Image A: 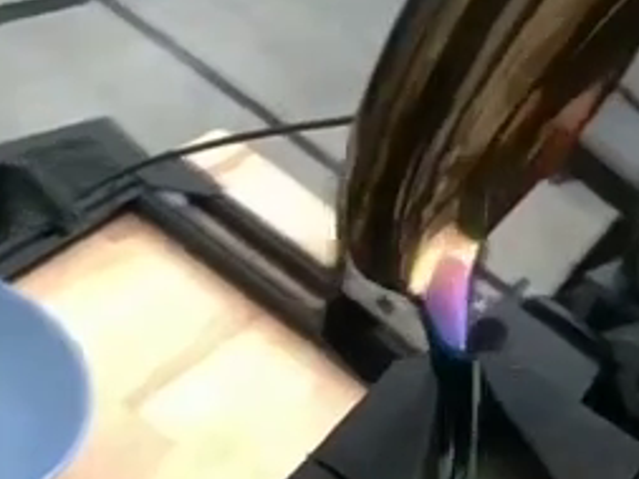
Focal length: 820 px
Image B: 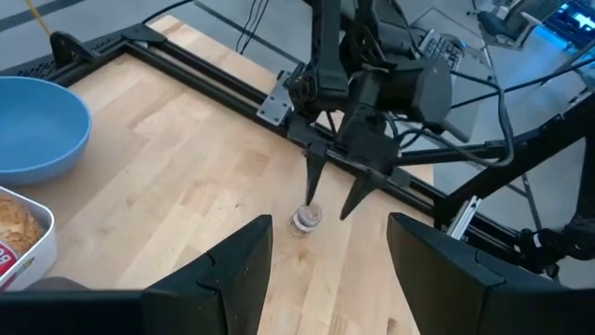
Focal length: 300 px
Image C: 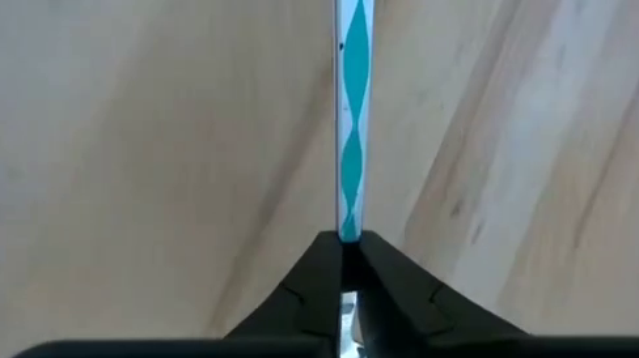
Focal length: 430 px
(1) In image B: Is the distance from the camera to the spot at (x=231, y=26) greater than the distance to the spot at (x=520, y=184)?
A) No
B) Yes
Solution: A)
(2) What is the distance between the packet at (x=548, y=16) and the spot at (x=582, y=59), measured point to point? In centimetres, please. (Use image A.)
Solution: 1.0 cm.
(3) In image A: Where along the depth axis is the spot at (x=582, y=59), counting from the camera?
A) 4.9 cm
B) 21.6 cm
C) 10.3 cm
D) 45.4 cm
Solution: C)
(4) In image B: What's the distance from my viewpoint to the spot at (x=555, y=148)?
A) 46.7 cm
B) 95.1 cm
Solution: A)
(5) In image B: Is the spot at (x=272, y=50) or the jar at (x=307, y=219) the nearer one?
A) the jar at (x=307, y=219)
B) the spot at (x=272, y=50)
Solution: A)
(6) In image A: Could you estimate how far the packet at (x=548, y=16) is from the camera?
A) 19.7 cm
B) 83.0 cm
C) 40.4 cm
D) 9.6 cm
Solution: D)
